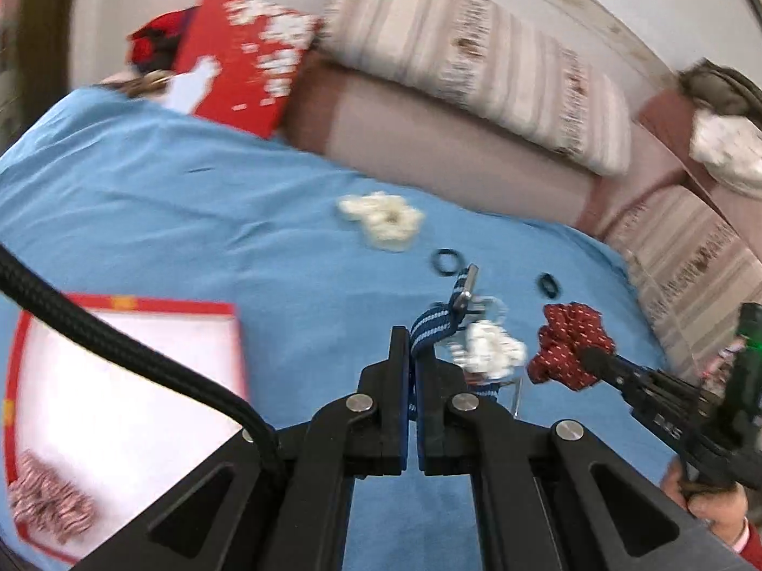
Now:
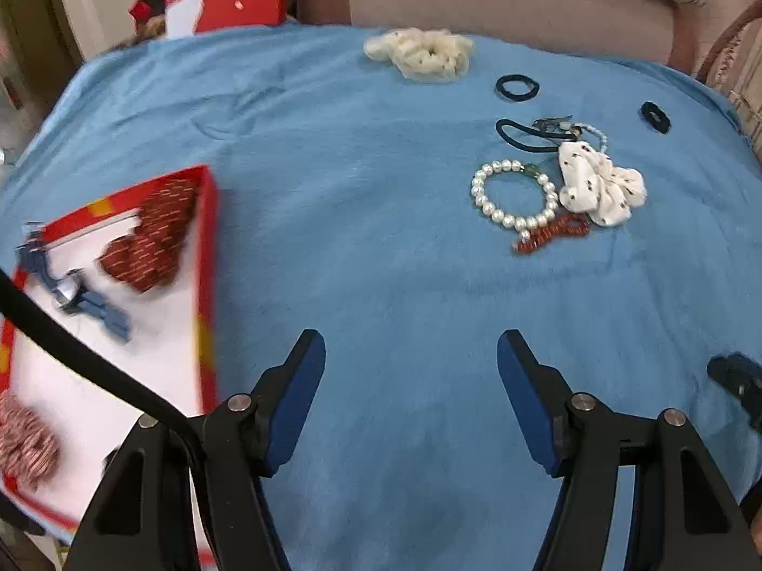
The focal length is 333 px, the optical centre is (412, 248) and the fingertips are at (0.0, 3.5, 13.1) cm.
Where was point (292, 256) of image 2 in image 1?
[295, 392]
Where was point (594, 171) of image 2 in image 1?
[489, 346]
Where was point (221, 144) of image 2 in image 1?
[226, 276]
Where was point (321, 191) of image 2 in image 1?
[310, 344]
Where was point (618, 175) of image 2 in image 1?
[507, 344]
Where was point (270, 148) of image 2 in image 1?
[269, 293]
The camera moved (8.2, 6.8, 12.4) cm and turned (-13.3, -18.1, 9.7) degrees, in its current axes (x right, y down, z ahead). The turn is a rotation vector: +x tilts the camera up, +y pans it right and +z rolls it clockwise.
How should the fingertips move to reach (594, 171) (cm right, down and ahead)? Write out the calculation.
Same point in image 1: (489, 346)
Lens distortion: too large to triangulate
Estimated depth ≈ 23.3 cm
Right of the camera ≈ 14.6 cm
Down from the camera ≈ -6.2 cm
Offset = (right, down, depth) - fingertips = (14.6, -6.2, 23.3) - (0.0, 3.5, 13.1) = (14.6, -9.7, 10.2) cm
Between the fingers? no
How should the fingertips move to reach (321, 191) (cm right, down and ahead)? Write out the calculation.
Same point in image 1: (310, 344)
Lens distortion: small
Corrected for the turn = (310, 344) rotated by (13.3, 18.1, -9.7) degrees = (430, 268)
Shift in x = 430 - 321 = 109 px
Pixels from centre = 430 - 412 = 18 px
Depth = (focal length × move right - pixels from centre × move ahead) / shift = (333 × 8.2 - 18 × 12.4) / 109 = (2730.6 - 223.2) / 109 = 2507.4 / 109 = 23.0 cm
Right of the camera ≈ -6.5 cm
Down from the camera ≈ -4.1 cm
Offset = (right, down, depth) - fingertips = (-6.5, -4.1, 23.0) - (0.0, 3.5, 13.1) = (-6.5, -7.6, 9.9) cm
Between the fingers? no
